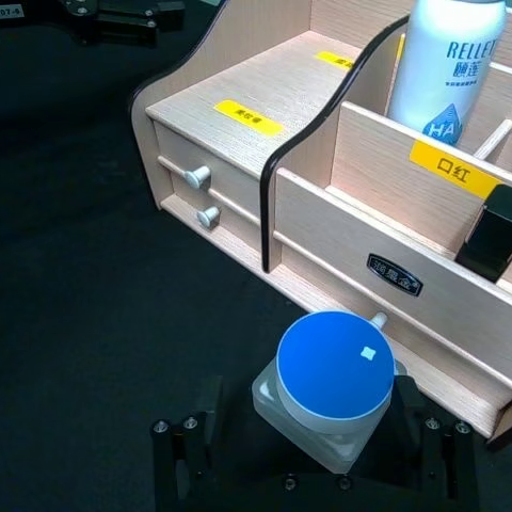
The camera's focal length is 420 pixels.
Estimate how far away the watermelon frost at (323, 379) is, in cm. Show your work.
Real span ≈ 5.5 cm
Edges: (276, 350), (382, 416)
Span in the image = √((382 − 276)² + (416 − 350)²) = 125 px
Depth = focal length × real span / span in the image = 420 × 5.5 / 125 = 18.5 cm
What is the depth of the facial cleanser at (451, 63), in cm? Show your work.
Real span ≈ 4.2 cm
Edges: (404, 48), (485, 75)
Span in the image = √((485 − 404)² + (75 − 48)²) = 85 px
Depth = focal length × real span / span in the image = 420 × 4.2 / 85 = 20.8 cm
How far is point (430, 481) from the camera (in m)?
0.12
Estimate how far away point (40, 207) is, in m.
0.32
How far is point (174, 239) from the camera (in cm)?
30.5
